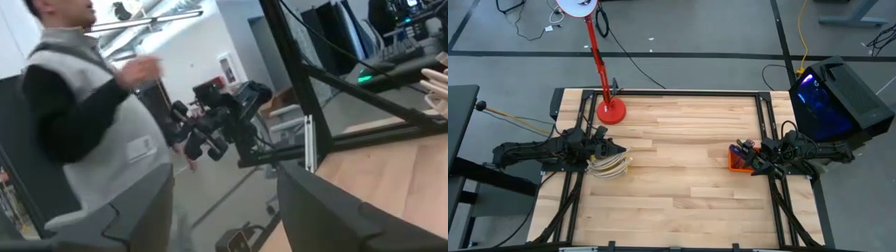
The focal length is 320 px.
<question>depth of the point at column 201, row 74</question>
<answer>4.85 m</answer>
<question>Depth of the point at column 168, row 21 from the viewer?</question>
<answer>4.65 m</answer>
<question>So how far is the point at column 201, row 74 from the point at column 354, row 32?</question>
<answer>2.79 m</answer>
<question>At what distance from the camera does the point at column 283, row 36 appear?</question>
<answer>0.76 m</answer>
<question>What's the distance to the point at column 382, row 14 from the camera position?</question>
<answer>4.19 m</answer>
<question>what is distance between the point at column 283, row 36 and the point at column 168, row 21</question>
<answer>4.23 m</answer>
